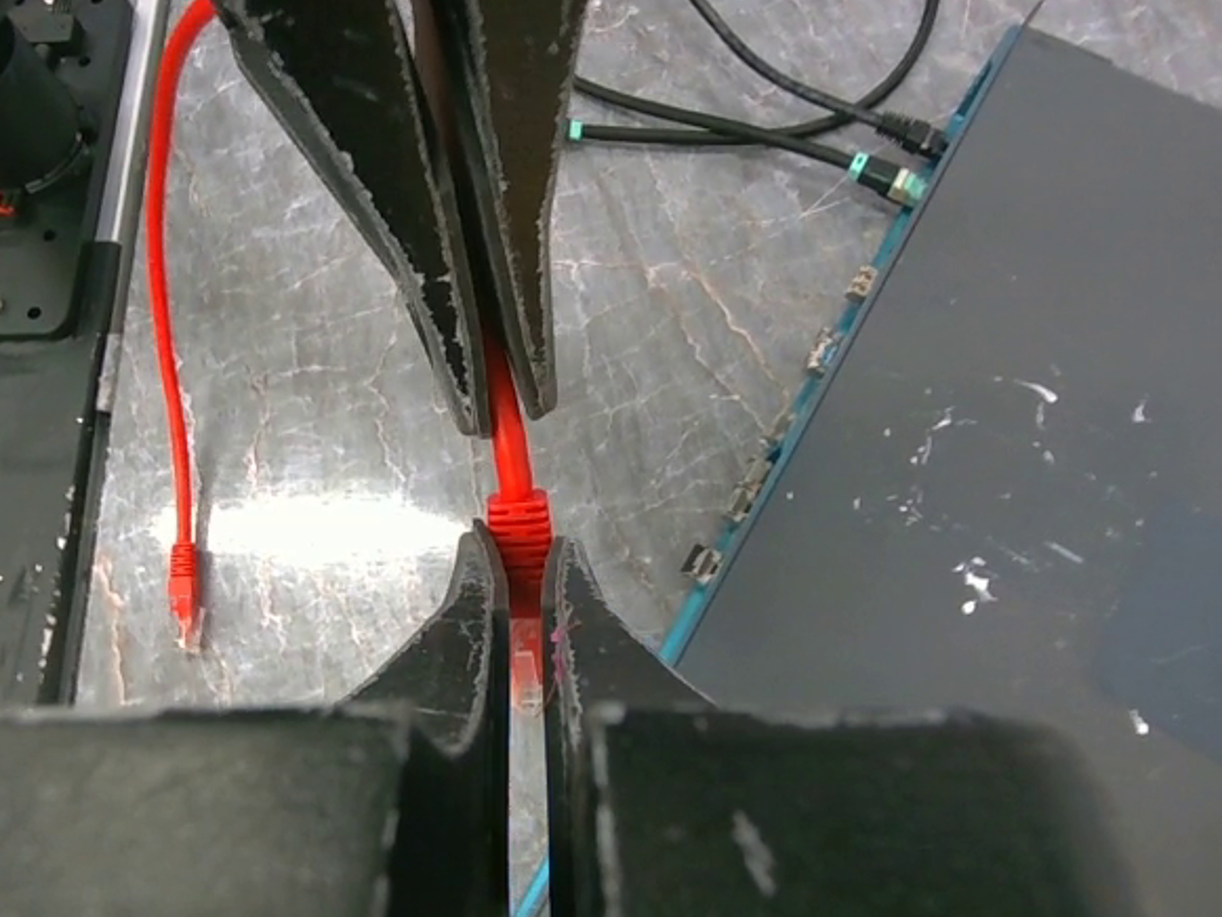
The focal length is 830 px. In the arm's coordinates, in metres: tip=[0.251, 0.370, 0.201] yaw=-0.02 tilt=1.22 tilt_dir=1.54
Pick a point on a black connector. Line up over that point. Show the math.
Black connector: pixel (920, 137)
Where the gripper would land: (531, 666)
Error right in the picture: about 0.179 m
Error up in the picture: about 0.231 m
Picture right, in the arm's axes = (cos(yaw), sin(yaw)) = (cos(-0.02), sin(-0.02)) = (1.000, -0.020)
Picture up, in the arm's axes = (-sin(yaw), cos(yaw)) = (0.020, 1.000)
Move = error right * picture right + error up * picture up = 0.179 * (1.000, -0.020) + 0.231 * (0.020, 1.000) = (0.184, 0.227) m
Goal = tip + move = (0.251, 0.370) + (0.184, 0.227) = (0.435, 0.597) m
Distance to move = sqrt(0.184^2 + 0.227^2) = 0.292 m
Lined up before moving (within 0.02 m)? 0.292 >= 0.02, so no
